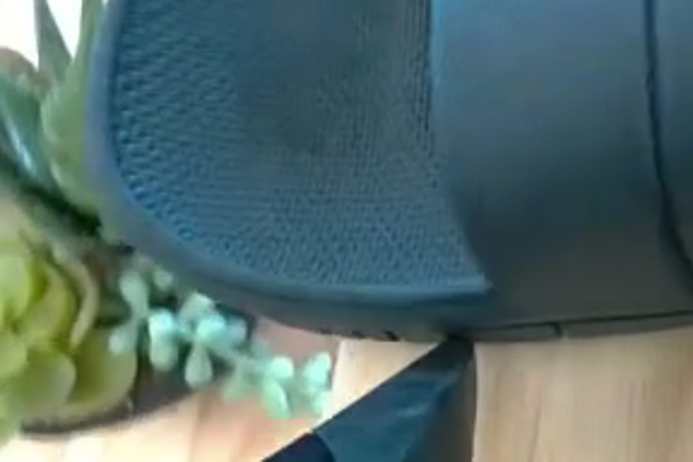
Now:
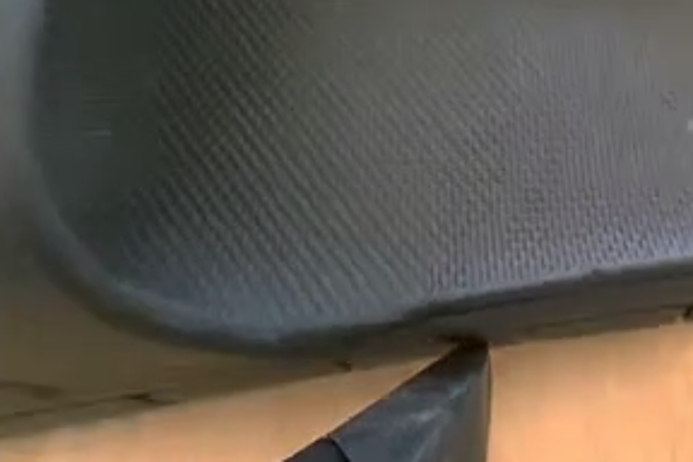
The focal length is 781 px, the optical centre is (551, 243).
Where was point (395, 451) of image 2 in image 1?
on the gripper
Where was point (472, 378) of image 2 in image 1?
on the gripper
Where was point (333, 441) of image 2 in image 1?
on the gripper
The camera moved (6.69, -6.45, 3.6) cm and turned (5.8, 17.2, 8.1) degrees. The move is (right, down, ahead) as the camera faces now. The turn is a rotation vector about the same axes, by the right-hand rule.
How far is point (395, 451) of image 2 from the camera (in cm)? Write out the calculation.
Match in image 1: it moves with the camera, so can't triangulate
Depth by eye ≈ 7.1 cm
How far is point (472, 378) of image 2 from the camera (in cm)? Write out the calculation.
Match in image 1: it moves with the camera, so can't triangulate
Depth by eye ≈ 9.1 cm
